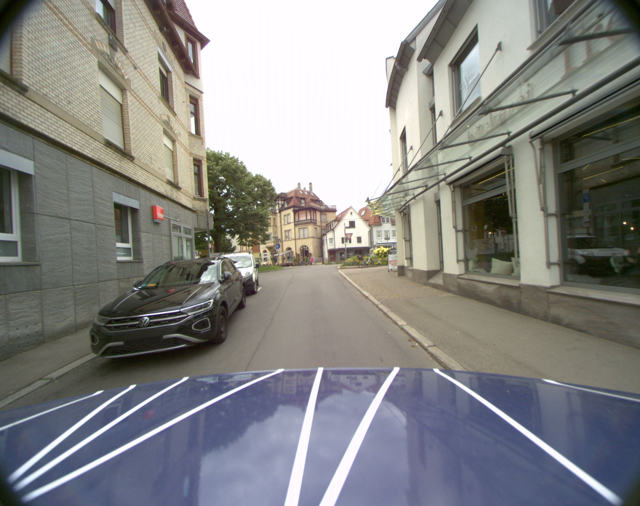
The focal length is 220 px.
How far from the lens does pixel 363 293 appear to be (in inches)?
324

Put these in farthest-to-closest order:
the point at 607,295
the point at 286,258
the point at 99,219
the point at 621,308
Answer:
the point at 286,258, the point at 99,219, the point at 607,295, the point at 621,308

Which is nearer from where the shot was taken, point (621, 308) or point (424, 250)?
point (621, 308)

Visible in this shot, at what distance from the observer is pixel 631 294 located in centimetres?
285

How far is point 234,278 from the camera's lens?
20.1 ft

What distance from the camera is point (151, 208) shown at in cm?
784

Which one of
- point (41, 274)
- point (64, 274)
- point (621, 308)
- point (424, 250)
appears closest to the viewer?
point (621, 308)

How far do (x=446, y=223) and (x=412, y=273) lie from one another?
3.03 meters

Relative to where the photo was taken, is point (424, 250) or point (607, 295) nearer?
point (607, 295)

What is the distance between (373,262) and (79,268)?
17823 millimetres

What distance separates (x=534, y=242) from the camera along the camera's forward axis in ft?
12.6

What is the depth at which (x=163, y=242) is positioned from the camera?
8.55m

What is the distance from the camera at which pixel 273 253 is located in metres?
50.2

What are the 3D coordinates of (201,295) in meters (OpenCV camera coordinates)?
(-2.34, 0.77, 4.39)

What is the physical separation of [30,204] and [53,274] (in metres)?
1.37

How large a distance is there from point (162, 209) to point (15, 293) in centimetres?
543

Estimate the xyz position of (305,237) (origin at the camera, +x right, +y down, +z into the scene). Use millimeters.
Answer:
(-2979, -3446, 43241)

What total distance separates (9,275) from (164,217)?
5.43 meters

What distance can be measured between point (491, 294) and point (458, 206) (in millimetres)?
2439

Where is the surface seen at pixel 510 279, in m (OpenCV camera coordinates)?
(4.00, 0.50, 4.75)

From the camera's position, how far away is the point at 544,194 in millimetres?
3619

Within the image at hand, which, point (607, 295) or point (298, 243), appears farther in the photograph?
point (298, 243)

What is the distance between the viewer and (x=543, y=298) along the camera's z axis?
3.69 meters
